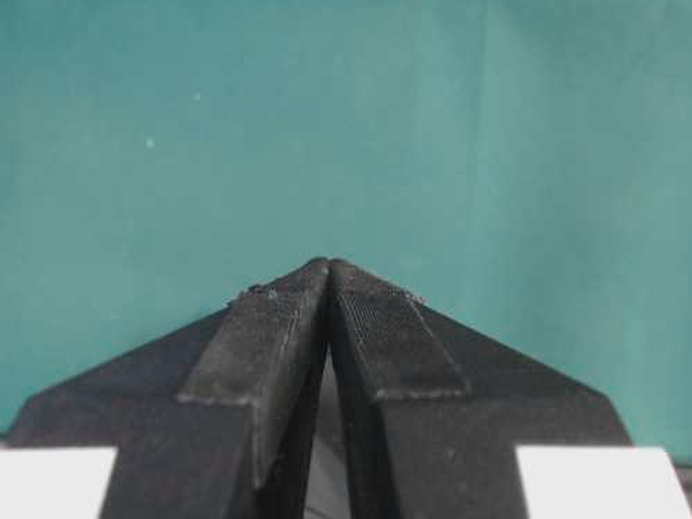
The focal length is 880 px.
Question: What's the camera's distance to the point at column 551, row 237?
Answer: The camera is 43.6 cm from the point at column 551, row 237.

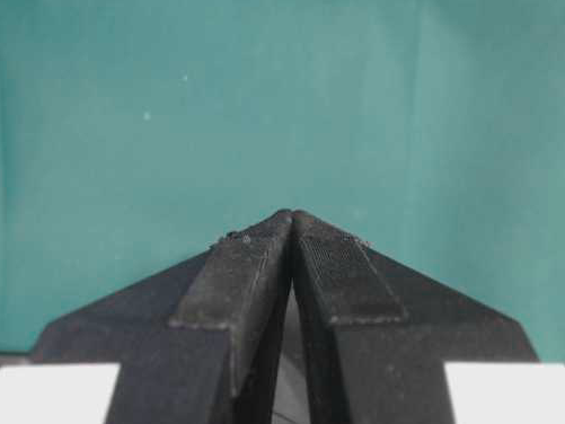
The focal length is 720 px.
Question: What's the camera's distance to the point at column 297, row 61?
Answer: The camera is 41.5 cm from the point at column 297, row 61.

